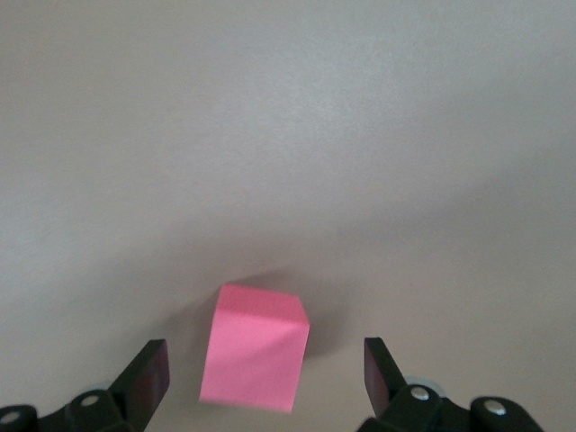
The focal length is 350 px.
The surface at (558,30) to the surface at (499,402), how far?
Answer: about 30.2 cm
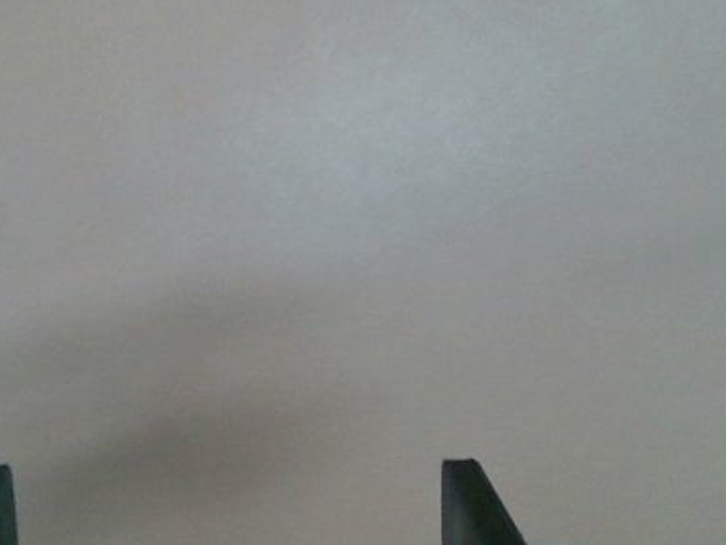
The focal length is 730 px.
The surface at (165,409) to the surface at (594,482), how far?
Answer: about 26.4 cm
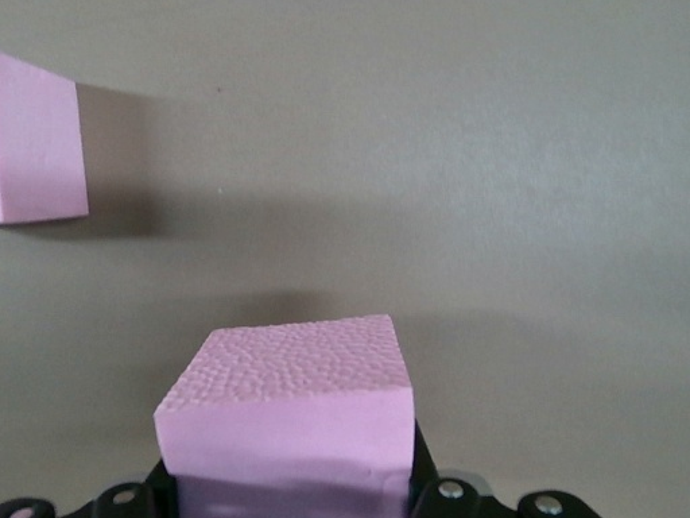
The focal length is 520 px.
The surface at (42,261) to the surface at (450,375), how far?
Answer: about 20.2 cm
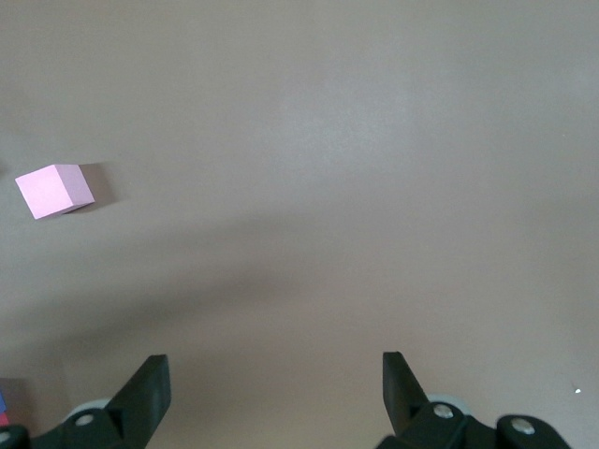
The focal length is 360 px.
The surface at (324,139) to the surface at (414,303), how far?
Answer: about 31.1 cm
